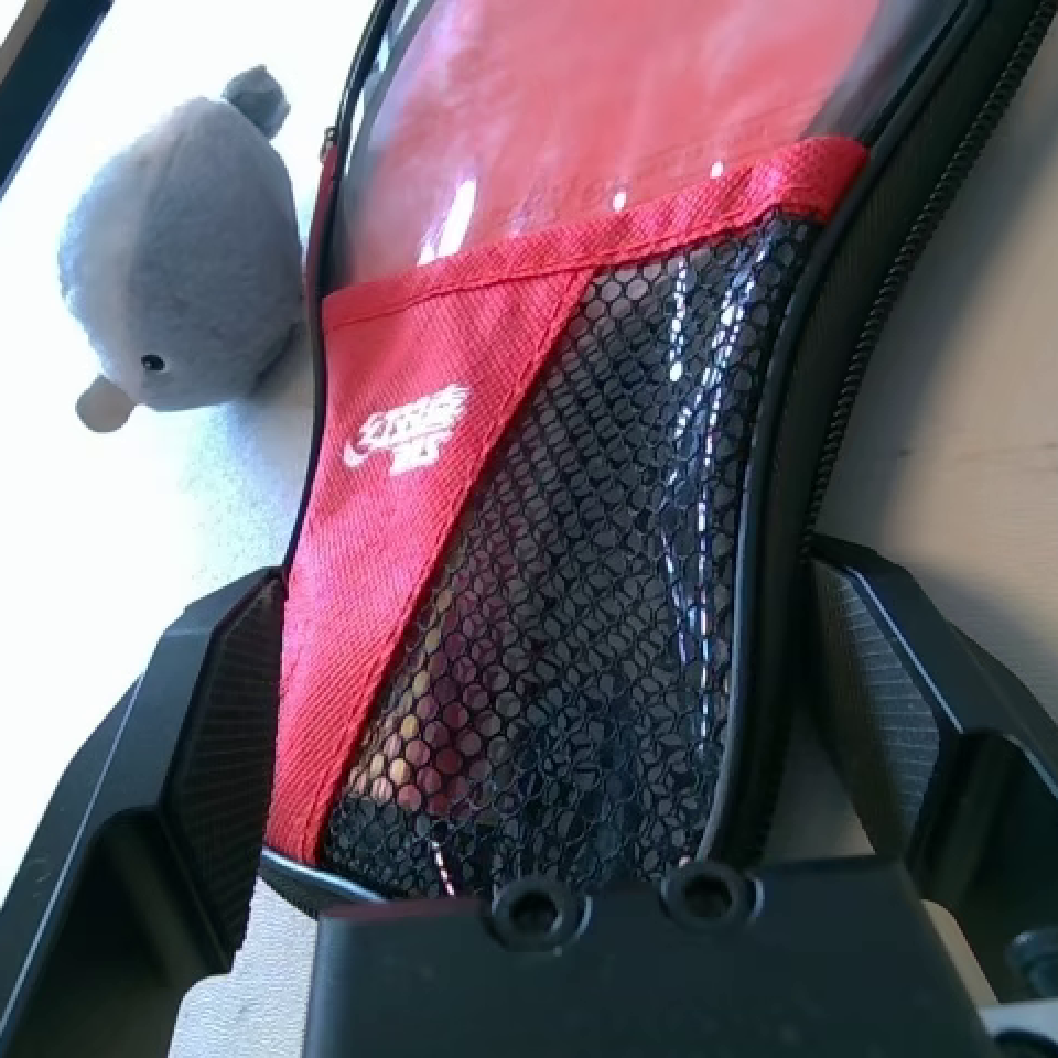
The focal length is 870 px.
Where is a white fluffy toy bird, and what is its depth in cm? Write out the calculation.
Location: (184, 254)
Edge pixels: (164, 114), (195, 407)
Size in the image = sqrt((195 - 164)^2 + (407 - 114)^2) = 295 px
Real size ≈ 7.4 cm
Distance from the camera = focal length * real size / size in the image = 870 * 7.4 / 295 = 21.8 cm
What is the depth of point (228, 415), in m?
0.26
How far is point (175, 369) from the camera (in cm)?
22.4
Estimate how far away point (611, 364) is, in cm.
14.4
